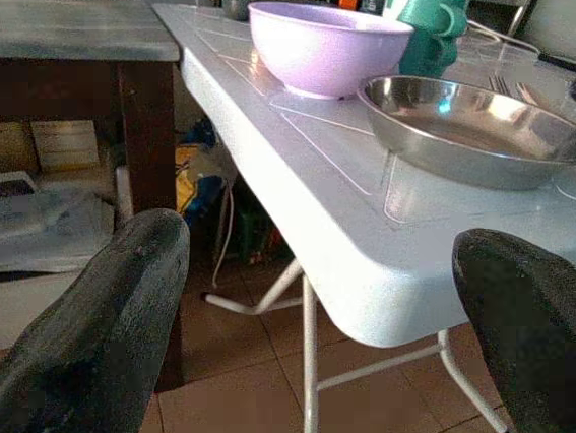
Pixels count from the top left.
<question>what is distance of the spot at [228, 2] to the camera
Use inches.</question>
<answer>25.8 in</answer>
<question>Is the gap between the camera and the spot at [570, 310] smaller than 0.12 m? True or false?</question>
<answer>true</answer>
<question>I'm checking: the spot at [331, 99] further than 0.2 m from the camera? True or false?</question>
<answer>true</answer>
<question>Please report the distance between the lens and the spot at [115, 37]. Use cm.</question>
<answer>45.6 cm</answer>
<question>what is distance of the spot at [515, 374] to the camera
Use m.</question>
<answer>0.074 m</answer>
